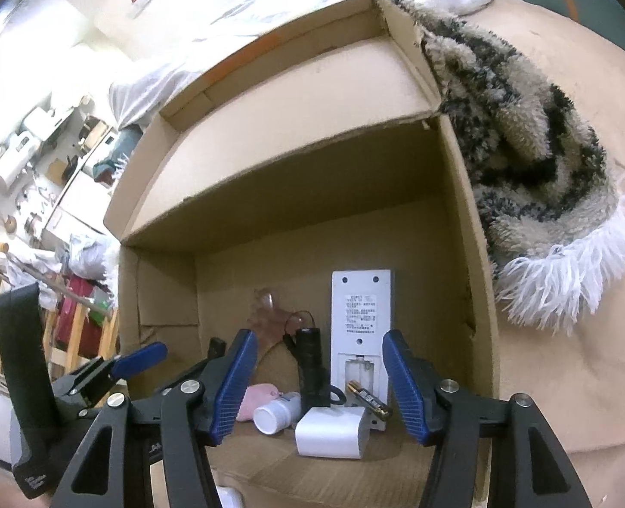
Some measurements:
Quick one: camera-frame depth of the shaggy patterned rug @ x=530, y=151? ~0.137 meters
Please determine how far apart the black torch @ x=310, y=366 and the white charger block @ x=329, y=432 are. ~0.062 meters
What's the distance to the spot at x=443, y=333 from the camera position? ~0.167 meters
